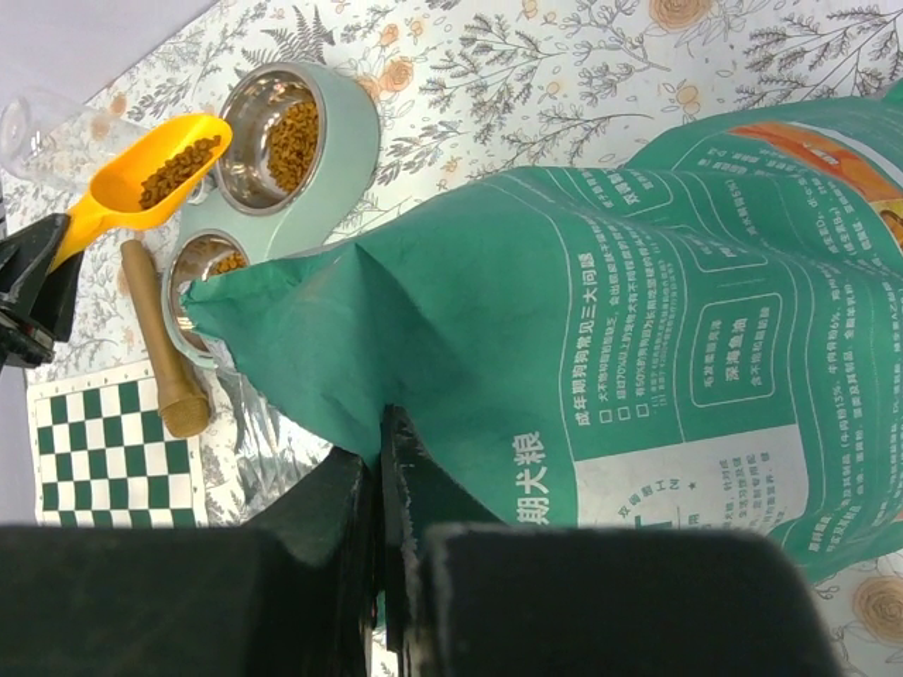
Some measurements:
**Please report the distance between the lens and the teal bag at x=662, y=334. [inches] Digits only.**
6.2

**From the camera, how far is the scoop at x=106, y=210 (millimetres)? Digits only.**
439

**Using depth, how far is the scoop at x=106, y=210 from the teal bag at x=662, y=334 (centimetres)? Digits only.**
40.3

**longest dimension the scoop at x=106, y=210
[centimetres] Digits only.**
16.1

